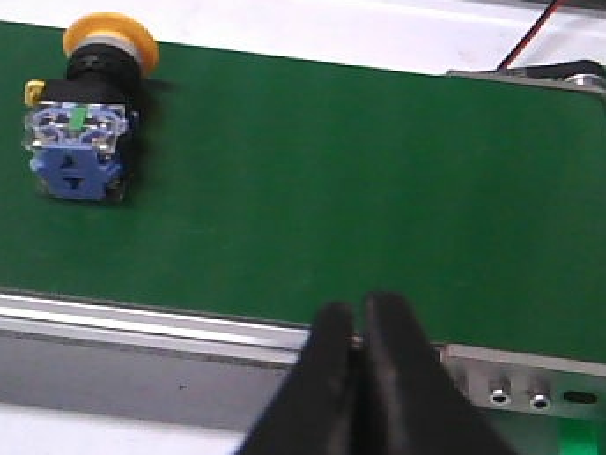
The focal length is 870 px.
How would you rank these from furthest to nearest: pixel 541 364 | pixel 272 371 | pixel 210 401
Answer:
pixel 210 401 > pixel 272 371 > pixel 541 364

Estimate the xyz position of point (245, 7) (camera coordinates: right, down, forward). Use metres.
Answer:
(-0.037, -0.138, 0.539)

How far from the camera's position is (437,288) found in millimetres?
314

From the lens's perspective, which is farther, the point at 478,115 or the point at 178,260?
the point at 478,115

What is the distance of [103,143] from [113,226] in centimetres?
3.2

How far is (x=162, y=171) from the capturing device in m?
0.346

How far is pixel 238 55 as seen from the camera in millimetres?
397

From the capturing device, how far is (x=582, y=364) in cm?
29.4

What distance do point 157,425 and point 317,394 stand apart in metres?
0.275

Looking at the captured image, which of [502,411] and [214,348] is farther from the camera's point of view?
[502,411]

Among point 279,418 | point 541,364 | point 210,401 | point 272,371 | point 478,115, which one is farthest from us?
point 478,115

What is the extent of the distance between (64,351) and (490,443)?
0.265 meters

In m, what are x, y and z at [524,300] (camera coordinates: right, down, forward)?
(0.079, 0.026, 0.311)

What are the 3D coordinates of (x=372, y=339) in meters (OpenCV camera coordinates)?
(0.008, 0.013, 0.100)

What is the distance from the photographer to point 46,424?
35.0 centimetres

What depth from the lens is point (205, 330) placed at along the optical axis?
0.999ft

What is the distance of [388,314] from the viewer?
10.9cm

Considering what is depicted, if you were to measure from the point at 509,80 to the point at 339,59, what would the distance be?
0.463 feet

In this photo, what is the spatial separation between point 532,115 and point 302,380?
1.021 ft

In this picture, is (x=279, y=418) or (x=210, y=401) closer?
(x=279, y=418)

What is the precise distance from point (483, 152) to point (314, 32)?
199mm

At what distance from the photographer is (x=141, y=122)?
365mm

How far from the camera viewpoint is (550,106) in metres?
0.383
